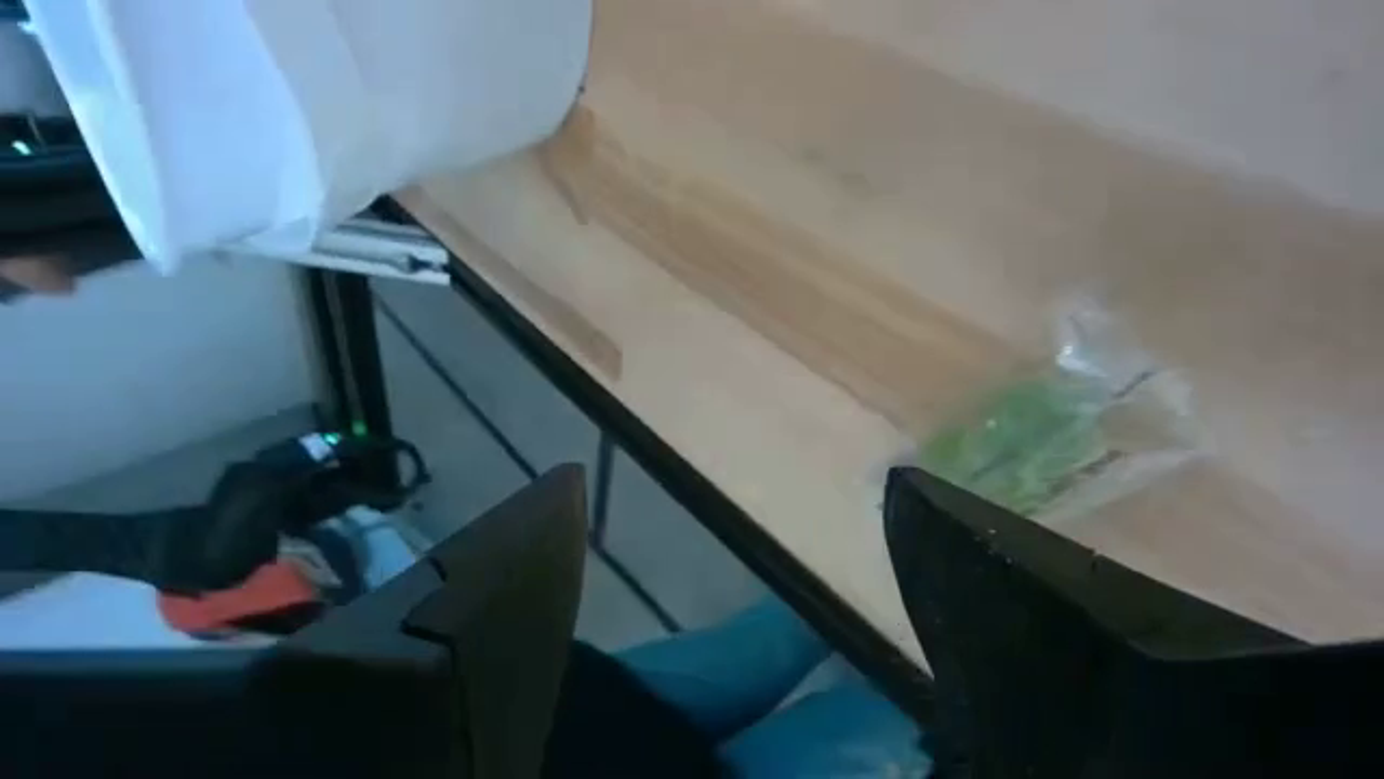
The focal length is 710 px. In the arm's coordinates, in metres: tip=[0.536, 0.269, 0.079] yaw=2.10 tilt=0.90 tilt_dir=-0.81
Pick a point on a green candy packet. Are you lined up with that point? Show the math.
Green candy packet: at (1036, 429)
Going straight down, the gripper lands at: (997, 365)
Error right in the image ≈ 0.011 m
Error up in the image ≈ -0.010 m
Image right, in the arm's axes = (cos(yaw), sin(yaw)) = (cos(2.10), sin(2.10)) = (-0.505, 0.863)
Image up, in the arm's axes = (-sin(yaw), cos(yaw)) = (-0.863, -0.505)
Move = error right · image right + error up · image up = 0.011 · (-0.505, 0.863) + (-0.010) · (-0.863, -0.505) = (0.003, 0.015) m
Goal = tip + move = (0.536, 0.269) + (0.003, 0.015) = (0.539, 0.284) m
Distance to move = √(0.003² + 0.015²) = 0.015 m
Lined up (within 0.02 m)? 0.015 < 0.02, so yes
